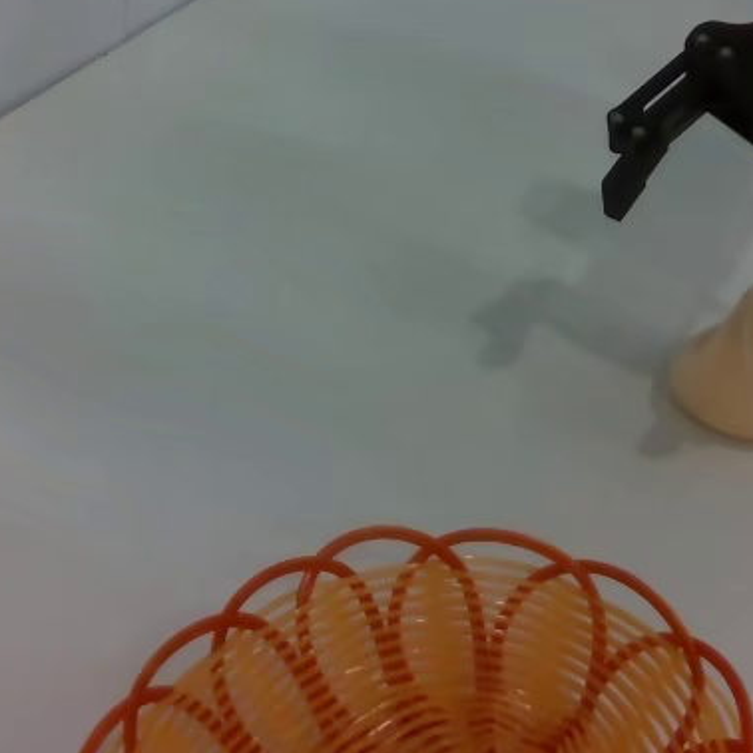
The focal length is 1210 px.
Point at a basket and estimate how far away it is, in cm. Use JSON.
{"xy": [506, 654], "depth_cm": 36.2}
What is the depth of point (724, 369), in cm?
46.2
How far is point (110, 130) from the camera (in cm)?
59.9
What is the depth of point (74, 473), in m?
0.41
